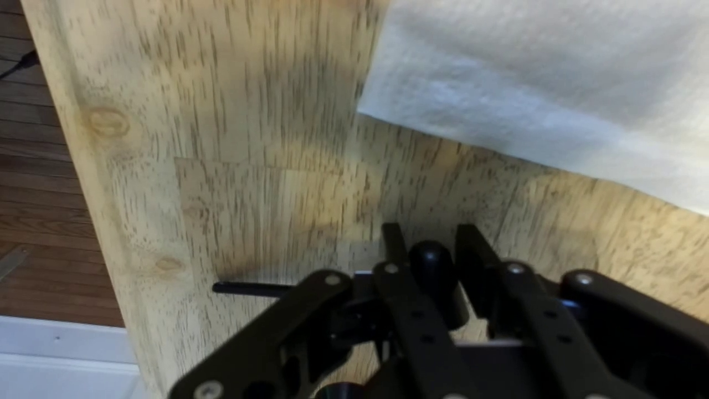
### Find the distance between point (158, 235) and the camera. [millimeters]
173 mm

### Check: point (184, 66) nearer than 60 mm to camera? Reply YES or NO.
NO

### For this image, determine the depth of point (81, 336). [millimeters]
1561 mm

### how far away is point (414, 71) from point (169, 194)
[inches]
4.1 in

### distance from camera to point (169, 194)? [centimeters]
16.1 cm

